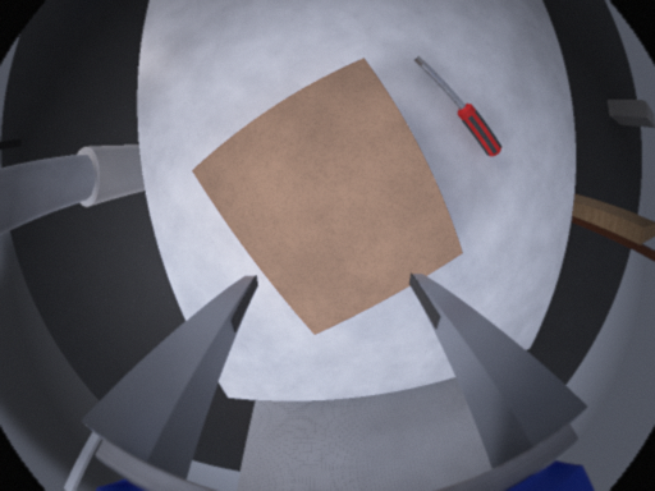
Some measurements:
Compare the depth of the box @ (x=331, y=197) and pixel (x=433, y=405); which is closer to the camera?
box @ (x=331, y=197)

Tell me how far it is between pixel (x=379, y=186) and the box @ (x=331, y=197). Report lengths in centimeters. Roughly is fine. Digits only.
4

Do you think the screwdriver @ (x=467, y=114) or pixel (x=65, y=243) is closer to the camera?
screwdriver @ (x=467, y=114)

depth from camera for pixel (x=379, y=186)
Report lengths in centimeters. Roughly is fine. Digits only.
19

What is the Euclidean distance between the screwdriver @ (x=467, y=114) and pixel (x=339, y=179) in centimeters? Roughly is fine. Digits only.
16

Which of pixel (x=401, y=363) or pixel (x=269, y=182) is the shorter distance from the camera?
pixel (x=269, y=182)

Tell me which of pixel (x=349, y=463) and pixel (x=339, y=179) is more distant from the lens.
pixel (x=349, y=463)

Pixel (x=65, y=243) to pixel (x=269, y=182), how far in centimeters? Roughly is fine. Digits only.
231

